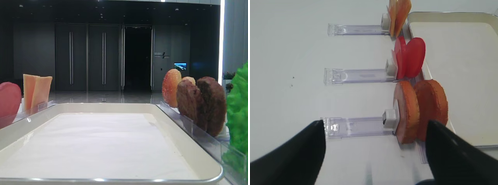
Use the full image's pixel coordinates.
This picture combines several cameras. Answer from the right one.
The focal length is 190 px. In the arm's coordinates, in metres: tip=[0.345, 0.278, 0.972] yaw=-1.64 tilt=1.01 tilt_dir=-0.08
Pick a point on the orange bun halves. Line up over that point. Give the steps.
Orange bun halves: pixel (417, 110)
Where the gripper would land: (371, 183)
Gap right in the picture ~ 0.058 m
Gap up in the picture ~ 0.070 m
Picture right, in the arm's axes = (cos(yaw), sin(yaw)) = (cos(-1.64), sin(-1.64)) = (-0.069, -0.998)
Picture up, in the arm's axes = (-sin(yaw), cos(yaw)) = (0.998, -0.069)
Move = gap right * picture right + gap up * picture up = 0.058 * (-0.069, -0.998) + 0.070 * (0.998, -0.069) = (0.066, -0.063) m
New position = tip + move = (0.345, 0.278) + (0.066, -0.063) = (0.411, 0.215) m
Distance to move = sqrt(0.066**2 + (-0.063)**2) = 0.091 m
Lined up already (within 0.02 m)? 0.091 >= 0.02, so no
